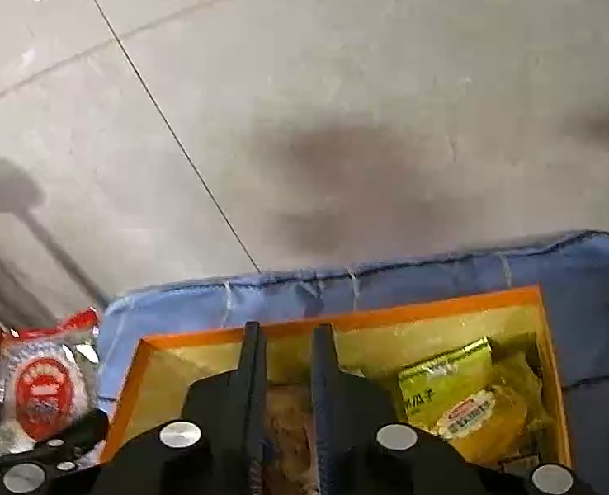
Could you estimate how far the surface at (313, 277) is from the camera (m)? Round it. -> Approximately 0.54 m.
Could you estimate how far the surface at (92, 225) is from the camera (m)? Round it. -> Approximately 0.57 m.
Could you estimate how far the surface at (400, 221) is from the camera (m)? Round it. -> Approximately 0.46 m.
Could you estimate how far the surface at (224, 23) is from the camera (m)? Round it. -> Approximately 0.34 m.
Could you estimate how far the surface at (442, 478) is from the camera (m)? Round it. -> Approximately 0.07 m.
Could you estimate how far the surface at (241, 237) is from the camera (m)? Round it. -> Approximately 0.52 m.
